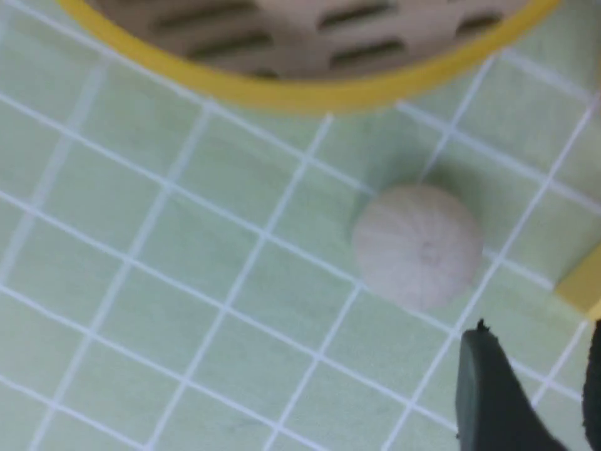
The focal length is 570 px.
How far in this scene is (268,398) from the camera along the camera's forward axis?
10.20 inches

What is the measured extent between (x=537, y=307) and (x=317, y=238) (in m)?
0.101

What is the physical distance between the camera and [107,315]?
10.23 inches

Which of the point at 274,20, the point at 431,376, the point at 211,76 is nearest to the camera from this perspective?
the point at 211,76

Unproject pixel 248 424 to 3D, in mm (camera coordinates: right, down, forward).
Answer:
(-24, 92, 261)

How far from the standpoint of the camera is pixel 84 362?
263mm

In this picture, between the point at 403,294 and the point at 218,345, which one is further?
the point at 218,345

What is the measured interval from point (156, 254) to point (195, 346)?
4.5cm

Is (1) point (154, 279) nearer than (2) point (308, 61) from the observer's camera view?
No

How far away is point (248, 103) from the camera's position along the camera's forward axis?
18.8 cm

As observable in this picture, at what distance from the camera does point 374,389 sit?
255 millimetres

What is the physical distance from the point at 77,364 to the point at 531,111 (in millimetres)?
231

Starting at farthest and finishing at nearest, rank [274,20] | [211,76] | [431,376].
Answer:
[431,376] → [274,20] → [211,76]

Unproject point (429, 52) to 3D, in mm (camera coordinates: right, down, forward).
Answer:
(51, -69, 226)

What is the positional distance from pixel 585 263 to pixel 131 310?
0.200 meters

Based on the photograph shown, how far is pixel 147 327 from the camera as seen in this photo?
0.851 ft

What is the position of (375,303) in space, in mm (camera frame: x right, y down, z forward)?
(34, 35, 252)

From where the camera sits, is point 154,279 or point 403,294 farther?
point 154,279

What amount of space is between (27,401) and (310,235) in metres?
0.152

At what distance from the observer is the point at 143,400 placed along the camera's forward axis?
0.263 meters

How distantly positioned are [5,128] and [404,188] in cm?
17.5

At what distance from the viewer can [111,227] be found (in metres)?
0.256

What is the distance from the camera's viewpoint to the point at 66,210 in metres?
0.257
